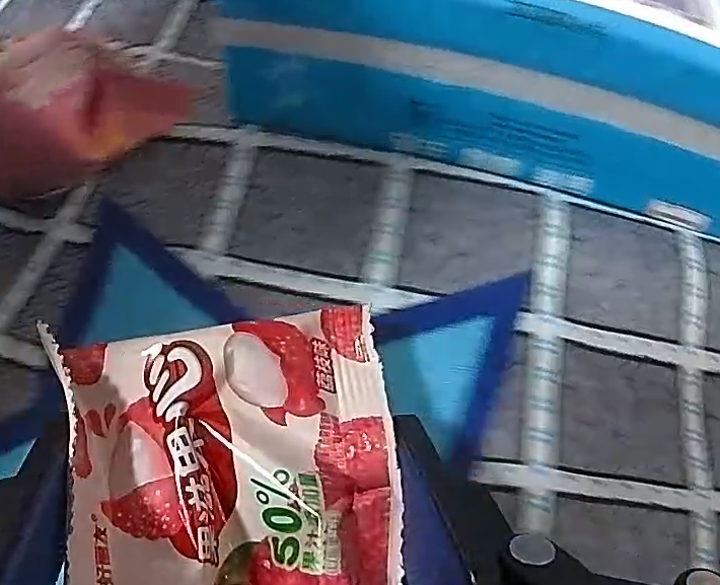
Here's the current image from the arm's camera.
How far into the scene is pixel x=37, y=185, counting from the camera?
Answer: 0.138 metres
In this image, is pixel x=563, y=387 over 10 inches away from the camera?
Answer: nope
